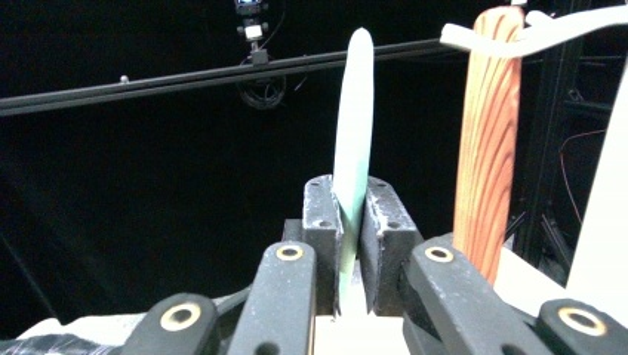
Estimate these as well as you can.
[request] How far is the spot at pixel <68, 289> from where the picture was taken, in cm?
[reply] 109.7
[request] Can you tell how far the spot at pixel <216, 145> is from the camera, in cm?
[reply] 100.0
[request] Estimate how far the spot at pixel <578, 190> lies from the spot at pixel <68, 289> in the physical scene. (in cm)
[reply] 186.3
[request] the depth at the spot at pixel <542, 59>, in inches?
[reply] 43.3
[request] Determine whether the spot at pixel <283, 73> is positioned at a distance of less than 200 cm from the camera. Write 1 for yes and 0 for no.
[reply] 1
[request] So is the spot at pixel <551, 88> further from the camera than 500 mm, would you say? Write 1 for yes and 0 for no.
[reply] 1
